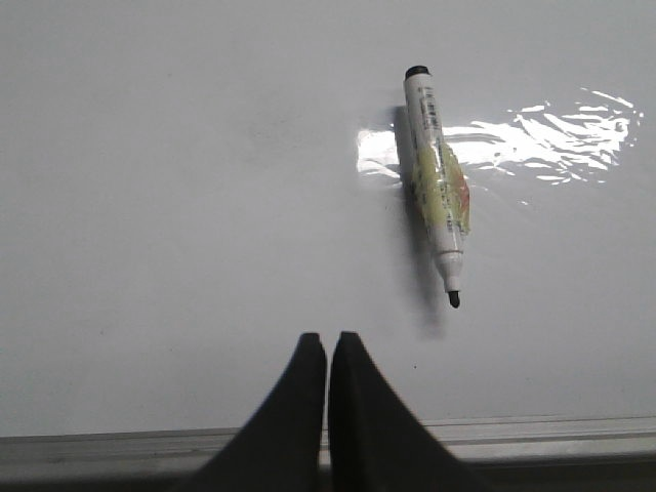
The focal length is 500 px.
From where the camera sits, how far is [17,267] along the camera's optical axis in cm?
25.4

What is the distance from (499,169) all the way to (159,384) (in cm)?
20.7

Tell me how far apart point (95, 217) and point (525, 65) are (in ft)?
0.843

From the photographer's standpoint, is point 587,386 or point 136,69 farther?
point 136,69

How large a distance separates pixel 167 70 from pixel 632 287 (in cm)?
27.9

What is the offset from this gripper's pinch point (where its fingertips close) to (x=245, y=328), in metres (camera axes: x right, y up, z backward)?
(-0.040, -0.018, -0.132)

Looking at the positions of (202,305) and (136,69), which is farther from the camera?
(136,69)

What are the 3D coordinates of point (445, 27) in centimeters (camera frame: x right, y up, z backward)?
(7.1, 12.1, -31.0)

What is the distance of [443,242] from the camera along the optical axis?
0.238 metres

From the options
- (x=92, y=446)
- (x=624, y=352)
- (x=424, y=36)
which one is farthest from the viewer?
(x=424, y=36)

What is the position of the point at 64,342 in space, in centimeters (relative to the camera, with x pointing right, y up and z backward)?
(-12.6, -5.6, -24.3)

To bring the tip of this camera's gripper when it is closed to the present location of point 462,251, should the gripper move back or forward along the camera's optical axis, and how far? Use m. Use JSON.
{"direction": "forward", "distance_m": 0.122}

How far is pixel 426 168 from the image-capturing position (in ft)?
0.827

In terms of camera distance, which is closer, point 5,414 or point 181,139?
point 5,414

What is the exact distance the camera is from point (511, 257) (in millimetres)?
264

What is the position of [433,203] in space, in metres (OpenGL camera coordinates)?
(0.051, 0.011, -0.246)

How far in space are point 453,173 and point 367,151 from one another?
0.053 meters

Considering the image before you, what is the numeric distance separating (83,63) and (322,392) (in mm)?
279

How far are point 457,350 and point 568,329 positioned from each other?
0.187 ft

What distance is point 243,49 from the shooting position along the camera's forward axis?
0.301 metres

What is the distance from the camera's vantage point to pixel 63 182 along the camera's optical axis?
26.9 cm

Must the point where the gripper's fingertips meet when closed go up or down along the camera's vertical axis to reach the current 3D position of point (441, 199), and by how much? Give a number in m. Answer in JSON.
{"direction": "up", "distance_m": 0.046}

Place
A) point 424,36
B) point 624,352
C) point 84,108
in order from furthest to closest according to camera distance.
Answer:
1. point 424,36
2. point 84,108
3. point 624,352

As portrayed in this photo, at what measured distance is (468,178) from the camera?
27.7 cm

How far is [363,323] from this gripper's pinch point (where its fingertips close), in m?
0.137

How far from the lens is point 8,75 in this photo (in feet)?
0.951

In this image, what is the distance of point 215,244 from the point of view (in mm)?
262
